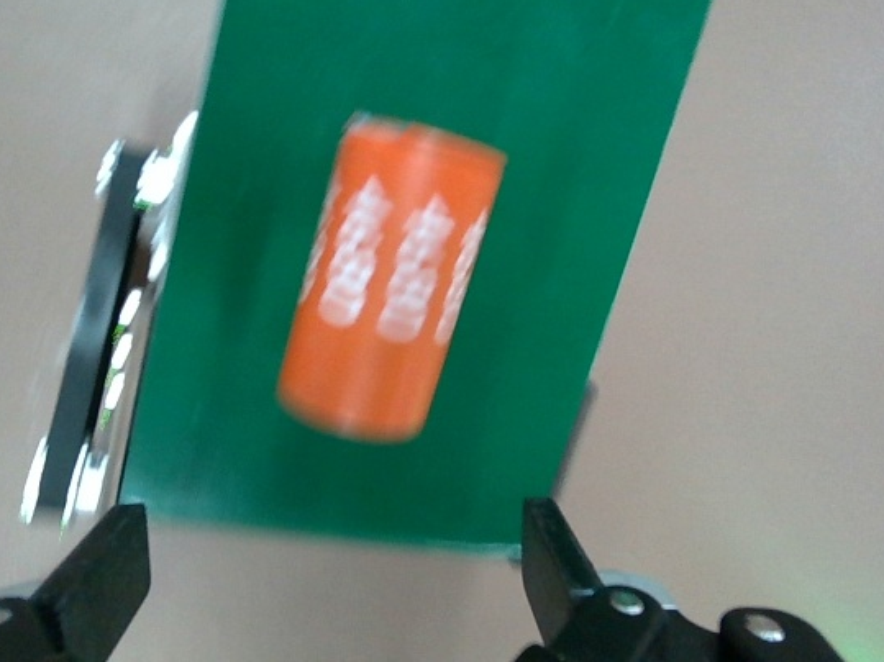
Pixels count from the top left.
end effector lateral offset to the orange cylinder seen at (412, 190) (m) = 0.019 right
